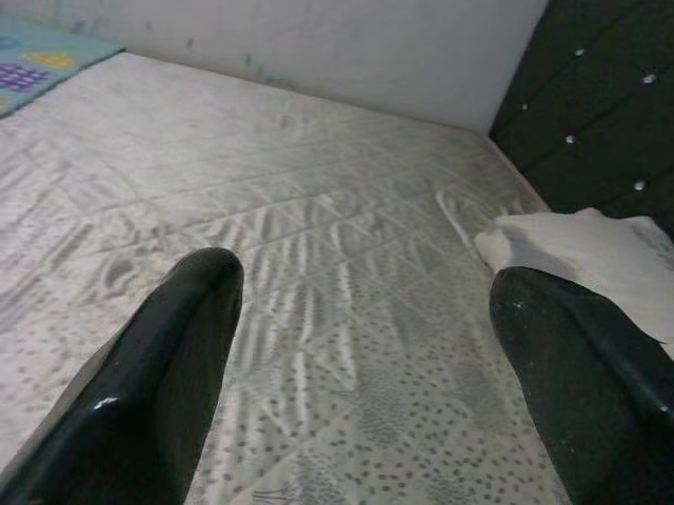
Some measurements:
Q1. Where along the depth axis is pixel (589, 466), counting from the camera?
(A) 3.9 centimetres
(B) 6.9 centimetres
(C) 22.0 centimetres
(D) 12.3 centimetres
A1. B

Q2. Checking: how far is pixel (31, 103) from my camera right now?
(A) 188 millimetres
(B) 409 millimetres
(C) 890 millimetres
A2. C

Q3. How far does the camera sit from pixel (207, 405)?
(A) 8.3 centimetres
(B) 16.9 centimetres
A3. A

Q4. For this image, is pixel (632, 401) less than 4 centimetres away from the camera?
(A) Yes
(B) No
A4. B

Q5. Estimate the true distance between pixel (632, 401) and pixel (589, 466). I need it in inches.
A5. 0.6 inches

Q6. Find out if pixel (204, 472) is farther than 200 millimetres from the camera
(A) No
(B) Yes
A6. B

